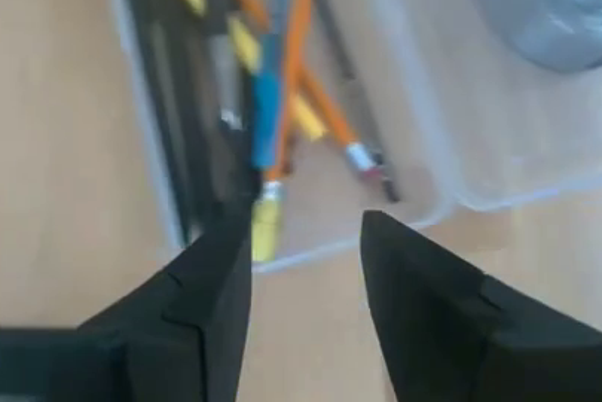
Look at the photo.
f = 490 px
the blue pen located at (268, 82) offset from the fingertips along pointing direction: 0.12 m
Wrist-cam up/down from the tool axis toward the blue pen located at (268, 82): up
